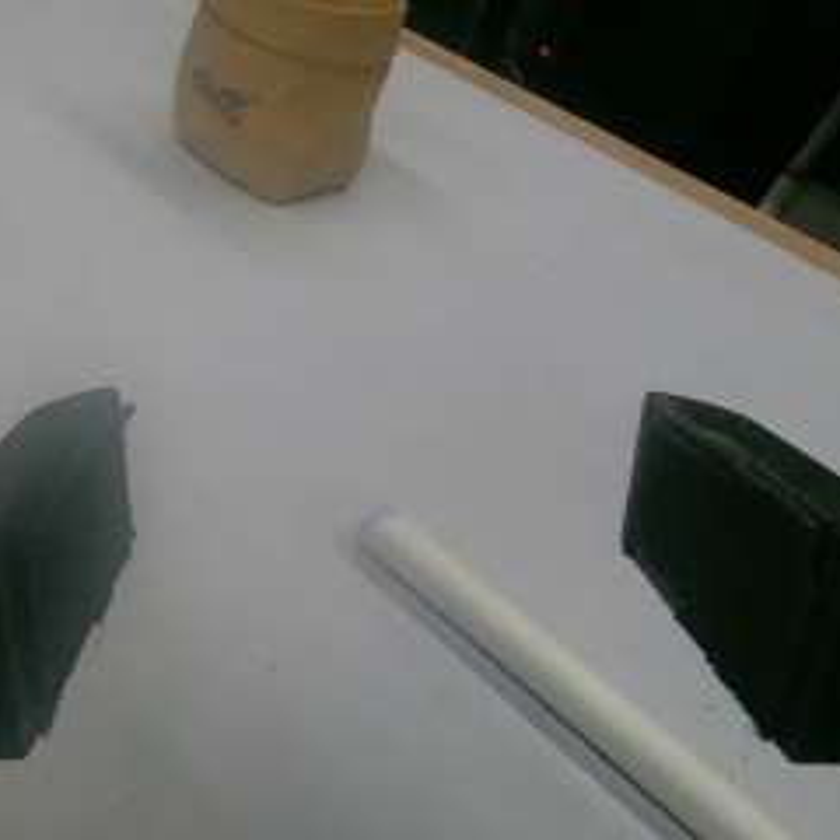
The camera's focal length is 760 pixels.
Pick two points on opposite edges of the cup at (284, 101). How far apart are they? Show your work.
Physical size ~ 8.1 cm
Opposite edges: (176, 101), (376, 101)
Size in the image = 376 - 176 = 200 px
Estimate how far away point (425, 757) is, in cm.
15.8
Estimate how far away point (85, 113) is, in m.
0.329
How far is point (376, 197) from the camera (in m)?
0.334
